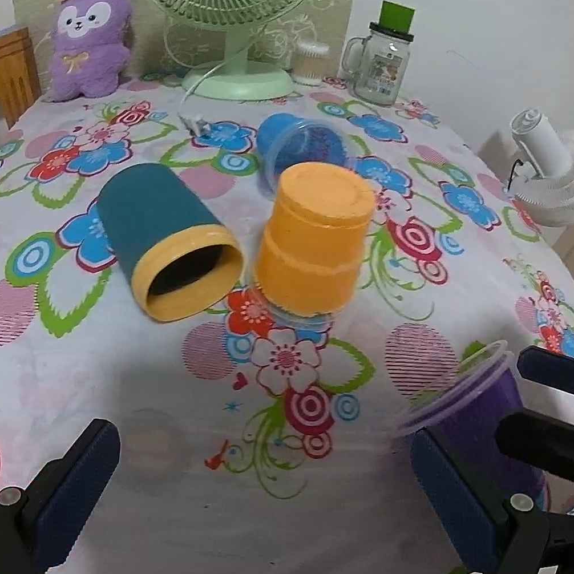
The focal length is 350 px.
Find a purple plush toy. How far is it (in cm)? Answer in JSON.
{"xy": [88, 58], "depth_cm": 36.4}
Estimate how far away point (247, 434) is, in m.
0.180
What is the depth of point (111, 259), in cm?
23.8
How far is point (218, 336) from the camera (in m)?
0.212
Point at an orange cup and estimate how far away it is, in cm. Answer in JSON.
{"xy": [314, 238], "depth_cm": 17.2}
